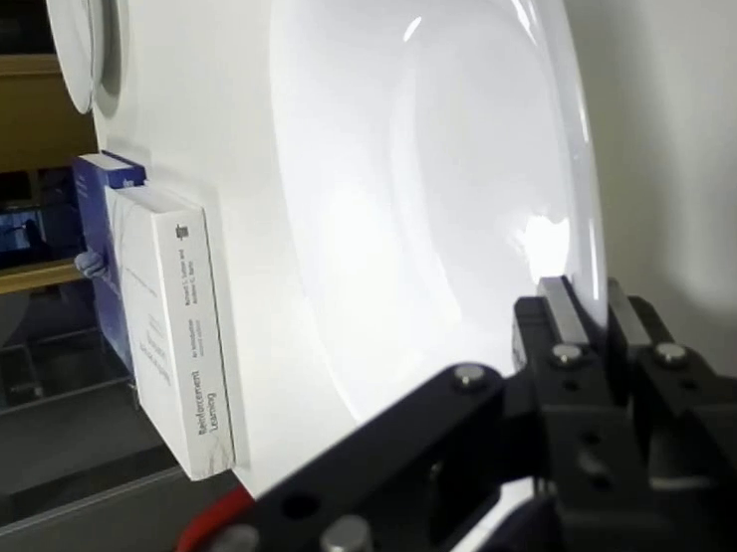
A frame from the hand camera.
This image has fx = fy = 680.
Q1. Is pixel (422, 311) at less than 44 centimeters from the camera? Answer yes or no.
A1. yes

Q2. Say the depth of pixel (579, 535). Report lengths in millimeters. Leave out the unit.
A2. 77

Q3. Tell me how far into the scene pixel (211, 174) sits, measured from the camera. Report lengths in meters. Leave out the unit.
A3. 0.529

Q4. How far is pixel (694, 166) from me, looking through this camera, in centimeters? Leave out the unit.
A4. 17.0

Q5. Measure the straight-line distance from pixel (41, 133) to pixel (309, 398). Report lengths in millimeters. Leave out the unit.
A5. 3754

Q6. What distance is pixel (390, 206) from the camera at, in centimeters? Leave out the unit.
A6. 28.1

